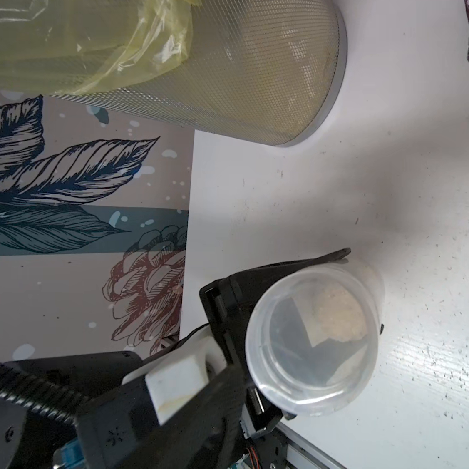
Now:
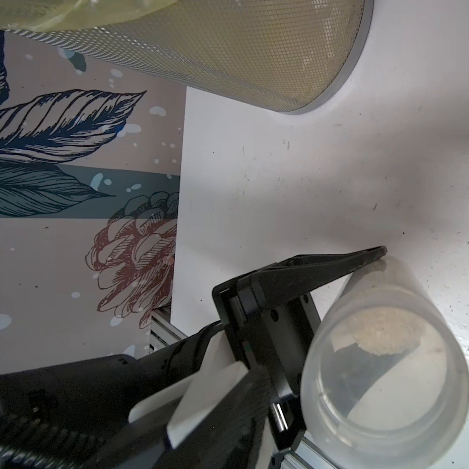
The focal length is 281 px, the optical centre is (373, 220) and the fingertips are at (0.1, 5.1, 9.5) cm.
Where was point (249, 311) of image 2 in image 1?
[229, 306]
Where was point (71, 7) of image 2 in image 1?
[102, 76]
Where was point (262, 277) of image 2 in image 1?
[240, 276]
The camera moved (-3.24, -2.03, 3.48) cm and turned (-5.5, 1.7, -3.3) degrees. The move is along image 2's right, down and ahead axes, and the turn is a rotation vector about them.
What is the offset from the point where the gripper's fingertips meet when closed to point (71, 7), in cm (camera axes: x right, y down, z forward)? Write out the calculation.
In image 1: (102, 76)
Lens distortion: small, but non-square pixels can throw off triangulation
Estimated depth ~ 15.7 cm
Right of the camera ~ -17.0 cm
Down from the camera ~ -11.1 cm
From the fingertips = (right, down, depth) - fingertips = (-17.0, -11.1, 15.7) - (0.1, 5.1, 9.5) = (-17.1, -16.2, 6.2) cm
Between the fingers? no
